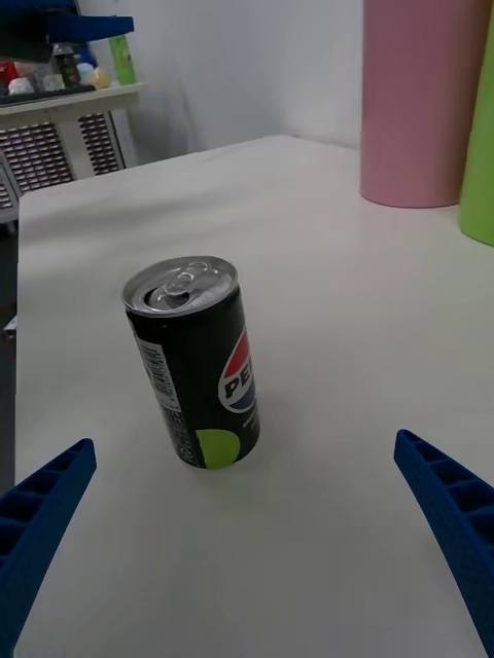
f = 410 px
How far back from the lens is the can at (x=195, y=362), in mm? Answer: 174 millimeters
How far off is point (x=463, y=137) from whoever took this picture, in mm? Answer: 432 millimeters
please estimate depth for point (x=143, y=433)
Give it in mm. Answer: 246 millimeters
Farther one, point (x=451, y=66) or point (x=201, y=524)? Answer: point (x=451, y=66)
